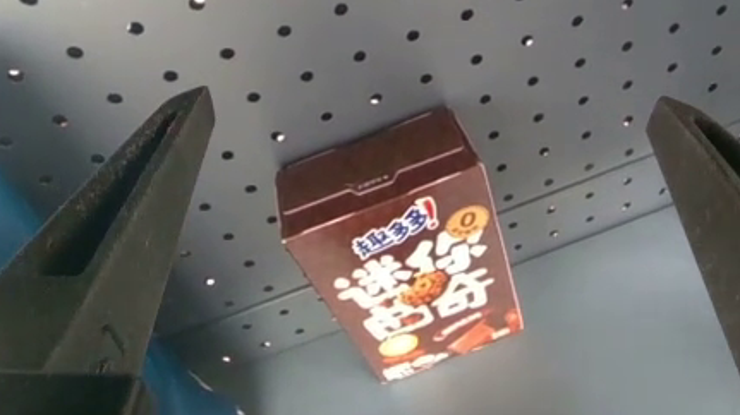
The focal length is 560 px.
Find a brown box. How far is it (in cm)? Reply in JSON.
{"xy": [388, 220], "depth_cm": 24.0}
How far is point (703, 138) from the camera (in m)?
0.107
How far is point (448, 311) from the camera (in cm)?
29.2
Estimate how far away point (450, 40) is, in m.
0.248
